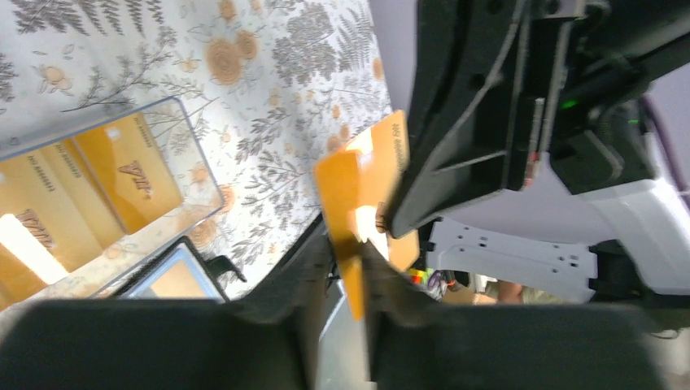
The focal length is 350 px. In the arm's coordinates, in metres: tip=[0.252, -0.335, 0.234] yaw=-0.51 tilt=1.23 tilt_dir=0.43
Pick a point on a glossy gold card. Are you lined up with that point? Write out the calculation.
Glossy gold card: at (118, 148)
Spot straight below the gripper: (341, 242)
Gap right in the image: about 0.009 m (as if seen from straight overhead; perspective puts the point's pixel left of the landing spot)
Gap up in the image: about 0.055 m
Image right, in the arm's axes = (cos(yaw), sin(yaw)) = (cos(-0.51), sin(-0.51)) = (0.873, -0.488)
Image up, in the arm's axes = (-sin(yaw), cos(yaw)) = (0.488, 0.873)
Move = gap right * image right + gap up * image up = 0.009 * (0.873, -0.488) + 0.055 * (0.488, 0.873) = (0.035, 0.044) m
New position = tip + move = (0.252, -0.335) + (0.035, 0.044) = (0.287, -0.291) m
Length of the move = sqrt(0.035^2 + 0.044^2) = 0.056 m
Lined up (within 0.02 m)? 0.056 >= 0.02, so no
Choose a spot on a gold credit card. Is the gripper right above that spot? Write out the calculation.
Gold credit card: at (358, 174)
Spot straight below the gripper: (341, 242)
Gap right in the image: about -0.006 m (as if seen from straight overhead; perspective puts the point's pixel right of the landing spot)
Gap up in the image: about 0.029 m
Image right, in the arm's axes = (cos(yaw), sin(yaw)) = (cos(-0.51), sin(-0.51)) = (0.873, -0.488)
Image up, in the arm's axes = (-sin(yaw), cos(yaw)) = (0.488, 0.873)
Move = gap right * image right + gap up * image up = -0.006 * (0.873, -0.488) + 0.029 * (0.488, 0.873) = (0.009, 0.028) m
New position = tip + move = (0.252, -0.335) + (0.009, 0.028) = (0.261, -0.307) m
Length of the move = sqrt(0.009^2 + 0.028^2) = 0.029 m
Lined up (within 0.02 m)? 0.029 >= 0.02, so no
